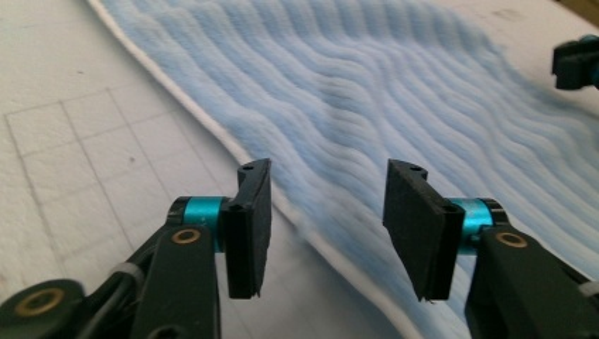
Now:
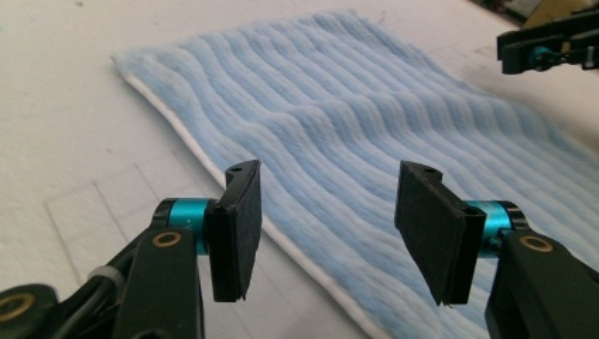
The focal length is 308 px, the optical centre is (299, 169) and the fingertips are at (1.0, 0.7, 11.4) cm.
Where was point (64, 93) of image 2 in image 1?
[37, 12]
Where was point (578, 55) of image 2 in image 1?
out of view
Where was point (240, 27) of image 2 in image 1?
out of view
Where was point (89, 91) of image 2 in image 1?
[64, 13]
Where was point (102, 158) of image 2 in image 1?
[71, 79]
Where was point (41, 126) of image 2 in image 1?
[9, 41]
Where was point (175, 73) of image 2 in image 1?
[157, 23]
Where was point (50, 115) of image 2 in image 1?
[19, 31]
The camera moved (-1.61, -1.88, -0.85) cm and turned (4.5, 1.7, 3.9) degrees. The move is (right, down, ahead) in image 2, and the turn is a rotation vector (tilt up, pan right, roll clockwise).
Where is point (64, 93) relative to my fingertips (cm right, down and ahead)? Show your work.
Match in image 1: (37, 12)
Lens distortion: small
With the camera's turn undone = (37, 12) rotated by (-4.5, -1.7, -3.9) degrees = (21, 56)
Disparity in x = 21 − 64 = -43 px
Pixels from centre = 21 − 299 = -278 px
Depth = (focal length × move right − pixels from centre × move ahead) ÷ disparity = (308 × (-1.61) − (-278) × (-0.85)) ÷ (-43) = (-495.88 − 236.3) ÷ (-43) = -732.18 ÷ (-43) = 17.0 cm
Right of the camera ≈ -13.2 cm
Down from the camera ≈ -4.2 cm
From the fingertips = (right, down, depth) − fingertips = (-13.2, -4.2, 17.0) − (1.0, 0.7, 11.4) = (-14.2, -4.9, 5.6) cm
Between the fingers? no
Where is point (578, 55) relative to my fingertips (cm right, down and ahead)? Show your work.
Match in image 1: out of view, so can't triangulate
Depth by eye ≈ 23.6 cm
Right of the camera ≈ 21.6 cm
Down from the camera ≈ -8.8 cm
From the fingertips = (right, down, depth) − fingertips = (21.6, -8.8, 23.6) − (1.0, 0.7, 11.4) = (20.6, -9.5, 12.2) cm
Between the fingers? no
